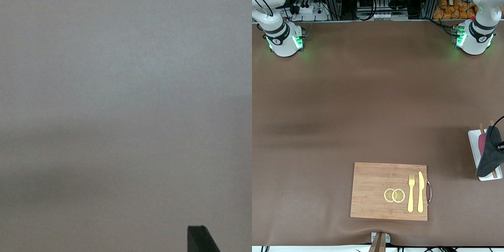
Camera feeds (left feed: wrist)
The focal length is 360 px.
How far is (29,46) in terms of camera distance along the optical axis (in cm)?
57.1

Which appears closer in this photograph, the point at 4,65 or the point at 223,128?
the point at 4,65

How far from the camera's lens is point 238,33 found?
1.948 ft

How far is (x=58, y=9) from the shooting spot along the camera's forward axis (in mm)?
568

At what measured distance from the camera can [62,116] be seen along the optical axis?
0.587 m

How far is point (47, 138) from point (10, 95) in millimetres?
92

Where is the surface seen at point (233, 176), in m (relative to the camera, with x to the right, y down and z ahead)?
(0.177, 0.083, 0.618)

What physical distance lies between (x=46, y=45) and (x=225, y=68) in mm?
294

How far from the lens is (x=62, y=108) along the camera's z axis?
1.920 ft

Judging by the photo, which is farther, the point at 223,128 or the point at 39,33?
the point at 223,128

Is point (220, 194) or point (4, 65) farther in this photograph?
point (220, 194)

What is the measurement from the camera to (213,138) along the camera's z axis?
0.609 m

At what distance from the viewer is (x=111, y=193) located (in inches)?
23.83

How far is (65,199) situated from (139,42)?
28.3 centimetres

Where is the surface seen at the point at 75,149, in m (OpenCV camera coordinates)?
(-0.083, 0.038, 0.594)

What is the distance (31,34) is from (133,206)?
12.89 inches

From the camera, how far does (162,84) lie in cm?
59.4

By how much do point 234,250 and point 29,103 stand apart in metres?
0.420

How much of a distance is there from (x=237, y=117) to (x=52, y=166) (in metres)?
0.314

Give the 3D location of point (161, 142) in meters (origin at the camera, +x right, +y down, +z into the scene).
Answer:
(0.057, 0.025, 0.603)

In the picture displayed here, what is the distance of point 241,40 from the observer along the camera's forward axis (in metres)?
0.595
